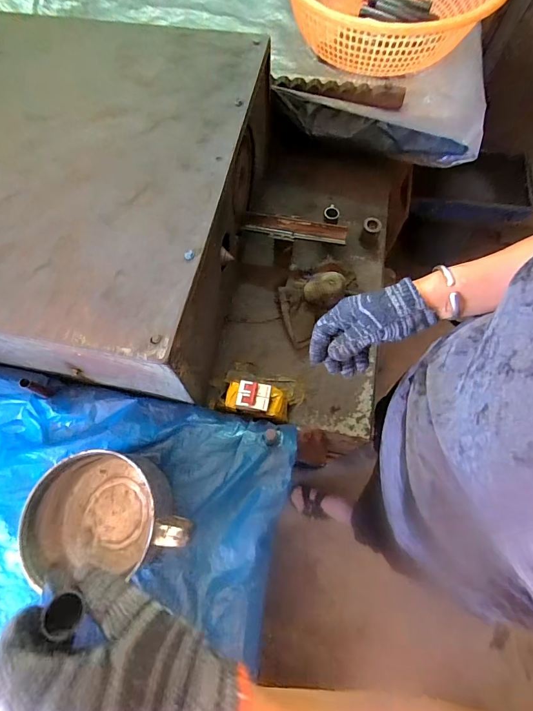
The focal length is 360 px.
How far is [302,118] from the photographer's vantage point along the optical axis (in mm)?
643

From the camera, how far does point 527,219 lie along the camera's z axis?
130.1cm

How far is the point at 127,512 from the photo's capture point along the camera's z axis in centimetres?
45.7

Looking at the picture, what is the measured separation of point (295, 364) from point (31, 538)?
400 mm

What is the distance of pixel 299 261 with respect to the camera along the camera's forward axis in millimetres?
666

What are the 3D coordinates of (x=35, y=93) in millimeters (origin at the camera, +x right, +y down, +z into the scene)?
(-335, -381, 484)

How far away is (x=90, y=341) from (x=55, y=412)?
0.593 feet

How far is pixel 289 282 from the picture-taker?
61.9 centimetres

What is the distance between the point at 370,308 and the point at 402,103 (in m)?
0.48

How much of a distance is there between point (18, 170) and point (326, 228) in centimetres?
45.7

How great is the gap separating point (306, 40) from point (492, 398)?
759 millimetres

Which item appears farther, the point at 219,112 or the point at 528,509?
the point at 219,112

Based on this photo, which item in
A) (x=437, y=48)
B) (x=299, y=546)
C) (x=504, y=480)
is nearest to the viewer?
(x=504, y=480)

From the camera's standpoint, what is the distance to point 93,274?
40.5 cm

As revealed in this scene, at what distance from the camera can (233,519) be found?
472mm

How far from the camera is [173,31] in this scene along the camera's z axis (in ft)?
1.77

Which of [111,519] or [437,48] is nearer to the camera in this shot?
[111,519]

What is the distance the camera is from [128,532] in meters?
0.45

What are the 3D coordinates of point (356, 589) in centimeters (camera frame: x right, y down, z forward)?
(26.0, 67.2, 114.7)

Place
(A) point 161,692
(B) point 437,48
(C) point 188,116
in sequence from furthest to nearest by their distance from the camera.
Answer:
(B) point 437,48 > (C) point 188,116 > (A) point 161,692

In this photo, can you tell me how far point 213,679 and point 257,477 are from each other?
26.6 cm

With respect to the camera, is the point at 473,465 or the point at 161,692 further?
the point at 473,465

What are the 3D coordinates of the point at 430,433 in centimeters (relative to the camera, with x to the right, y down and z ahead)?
(15.0, 6.9, 34.9)
